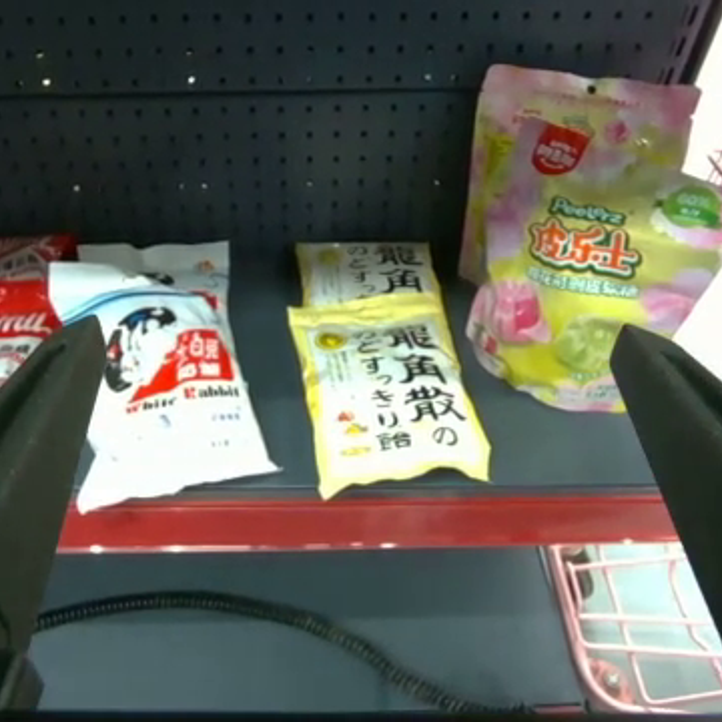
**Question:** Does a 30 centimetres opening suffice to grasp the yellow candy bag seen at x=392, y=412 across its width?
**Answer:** Yes.

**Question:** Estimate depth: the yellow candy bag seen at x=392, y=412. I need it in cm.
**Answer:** Approx. 47.1 centimetres.

